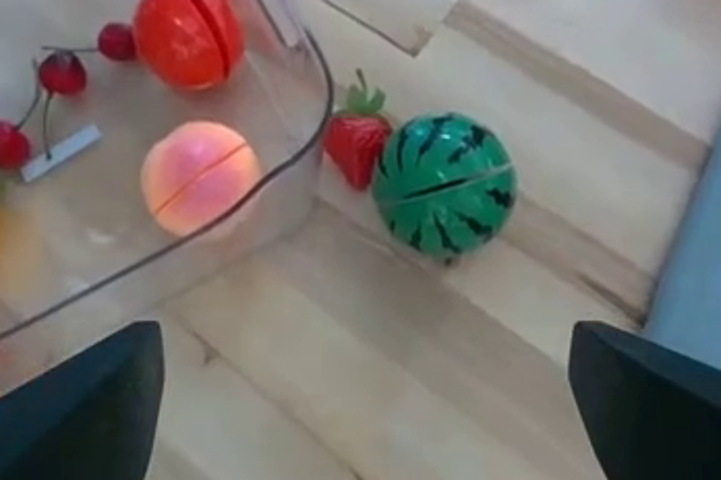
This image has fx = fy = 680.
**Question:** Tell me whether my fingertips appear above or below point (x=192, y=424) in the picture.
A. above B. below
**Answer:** A

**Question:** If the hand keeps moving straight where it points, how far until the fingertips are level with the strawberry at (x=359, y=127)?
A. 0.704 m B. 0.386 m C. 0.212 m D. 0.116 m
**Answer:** C

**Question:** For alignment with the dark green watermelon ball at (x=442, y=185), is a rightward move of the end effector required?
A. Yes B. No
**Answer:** A

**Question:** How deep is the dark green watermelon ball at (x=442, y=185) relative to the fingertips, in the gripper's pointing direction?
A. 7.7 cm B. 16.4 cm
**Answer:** B

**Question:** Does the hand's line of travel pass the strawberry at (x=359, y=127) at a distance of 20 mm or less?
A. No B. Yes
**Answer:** B

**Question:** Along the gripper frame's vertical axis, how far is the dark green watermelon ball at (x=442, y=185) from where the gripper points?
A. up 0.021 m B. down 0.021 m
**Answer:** B

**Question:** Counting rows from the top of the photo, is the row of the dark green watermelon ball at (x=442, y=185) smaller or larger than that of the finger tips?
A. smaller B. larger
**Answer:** A

